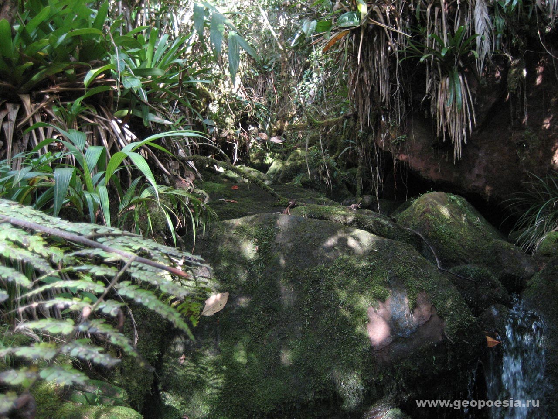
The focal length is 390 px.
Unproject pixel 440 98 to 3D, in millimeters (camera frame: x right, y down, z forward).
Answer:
(1492, -1018, 3582)

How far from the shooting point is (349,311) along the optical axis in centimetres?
214

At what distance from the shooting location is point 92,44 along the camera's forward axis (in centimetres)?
272

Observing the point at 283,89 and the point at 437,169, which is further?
the point at 283,89

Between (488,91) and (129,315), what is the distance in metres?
3.74

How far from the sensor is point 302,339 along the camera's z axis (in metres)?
2.08

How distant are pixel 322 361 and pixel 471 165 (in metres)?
2.88

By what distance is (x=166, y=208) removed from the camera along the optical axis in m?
2.51

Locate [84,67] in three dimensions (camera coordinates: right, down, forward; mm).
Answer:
(-1403, -1019, 2803)

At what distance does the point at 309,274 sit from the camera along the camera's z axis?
2.31 metres

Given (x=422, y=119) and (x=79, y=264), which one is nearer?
(x=79, y=264)

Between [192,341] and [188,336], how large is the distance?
4 centimetres

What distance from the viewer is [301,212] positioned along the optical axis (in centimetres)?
304

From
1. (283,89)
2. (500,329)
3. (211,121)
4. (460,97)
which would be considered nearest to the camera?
(500,329)

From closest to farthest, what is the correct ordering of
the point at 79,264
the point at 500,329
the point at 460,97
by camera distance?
the point at 79,264
the point at 500,329
the point at 460,97

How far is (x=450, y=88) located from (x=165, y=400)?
334 cm

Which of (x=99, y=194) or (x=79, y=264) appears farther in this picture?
(x=99, y=194)

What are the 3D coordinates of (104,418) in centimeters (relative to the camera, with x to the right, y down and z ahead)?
(-72, 86, 160)

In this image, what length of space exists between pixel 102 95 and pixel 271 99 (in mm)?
3205

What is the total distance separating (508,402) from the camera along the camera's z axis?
7.95 feet

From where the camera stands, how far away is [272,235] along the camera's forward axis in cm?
250

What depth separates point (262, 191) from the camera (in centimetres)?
376

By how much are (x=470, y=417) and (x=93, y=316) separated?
224 centimetres
